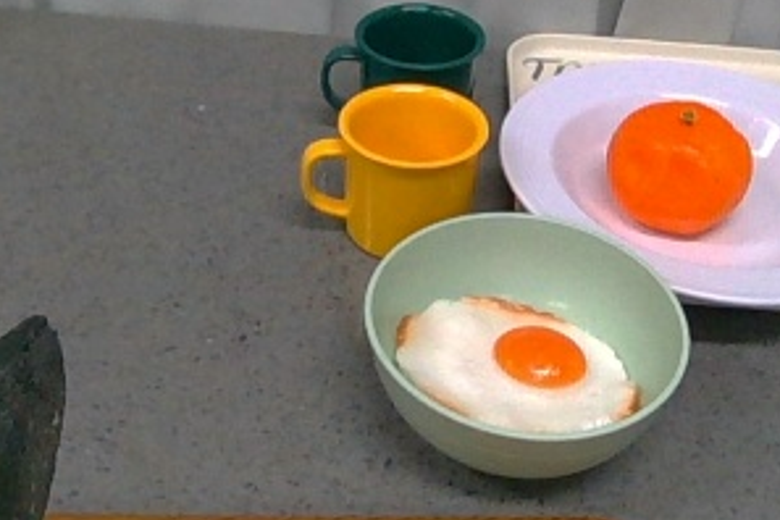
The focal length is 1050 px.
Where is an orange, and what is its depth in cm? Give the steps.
Pixel: (678, 164)
Edge pixels: (607, 168), (752, 168)
Size in pixels = 752 − 607 = 145 px
True size ≈ 7.6 cm
Depth = focal length × true size / size in pixels = 1050 × 7.6 / 145 = 55.0 cm
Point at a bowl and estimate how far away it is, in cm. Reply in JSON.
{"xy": [550, 266], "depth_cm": 49.3}
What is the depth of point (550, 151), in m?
0.608
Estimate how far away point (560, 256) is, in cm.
49.1
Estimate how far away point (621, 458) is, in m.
0.449
